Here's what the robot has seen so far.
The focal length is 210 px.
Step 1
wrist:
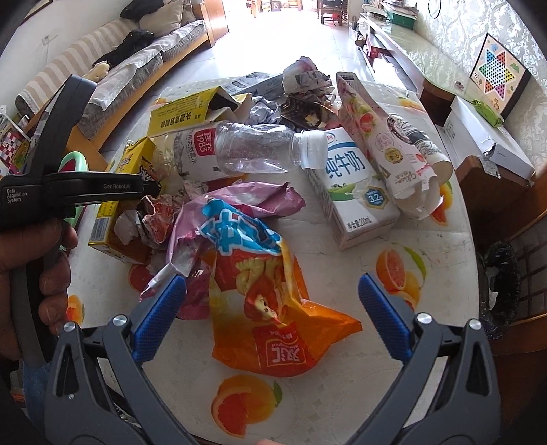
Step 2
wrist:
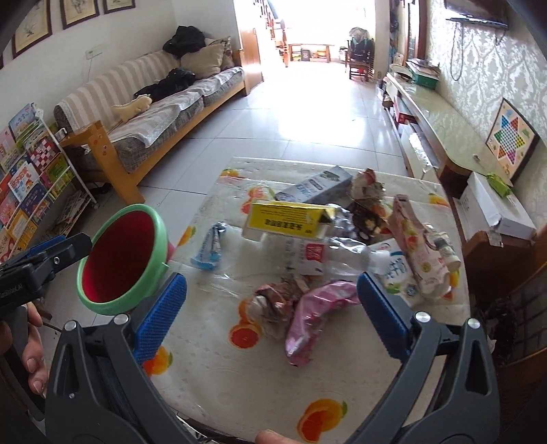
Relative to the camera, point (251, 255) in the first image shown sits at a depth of 0.115 m.
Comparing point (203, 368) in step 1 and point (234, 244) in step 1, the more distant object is point (203, 368) in step 1.
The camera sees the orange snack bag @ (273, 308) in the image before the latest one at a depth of 0.119 m.
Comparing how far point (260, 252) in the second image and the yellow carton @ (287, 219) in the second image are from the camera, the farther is point (260, 252) in the second image.
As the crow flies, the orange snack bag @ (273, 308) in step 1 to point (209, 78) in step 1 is 1.612 m.
